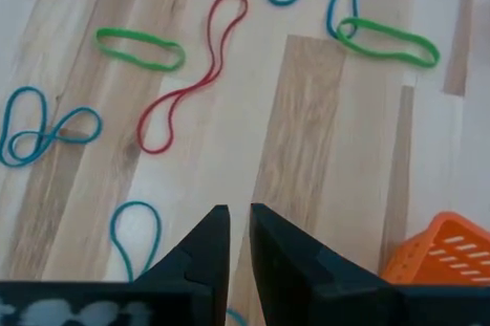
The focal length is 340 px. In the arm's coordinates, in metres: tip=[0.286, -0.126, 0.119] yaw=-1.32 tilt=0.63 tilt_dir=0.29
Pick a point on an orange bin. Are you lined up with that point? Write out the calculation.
Orange bin: at (454, 255)
Spot straight below the gripper: (232, 239)
Offset right in the picture ≈ 0.129 m
Offset up in the picture ≈ -0.011 m
Picture right, in the arm's axes = (cos(yaw), sin(yaw)) = (cos(-1.32), sin(-1.32)) = (0.248, -0.969)
Picture up, in the arm's axes = (-sin(yaw), cos(yaw)) = (0.969, 0.248)
Move = offset right × picture right + offset up × picture up = 0.129 × (0.248, -0.969) + (-0.011) × (0.969, 0.248) = (0.021, -0.128) m
Goal = tip + move = (0.286, -0.126) + (0.021, -0.128) = (0.307, -0.254) m
Length of the move = √(0.021² + (-0.128)²) = 0.130 m
Lined up (within 0.02 m)? 0.130 ≥ 0.02, so no
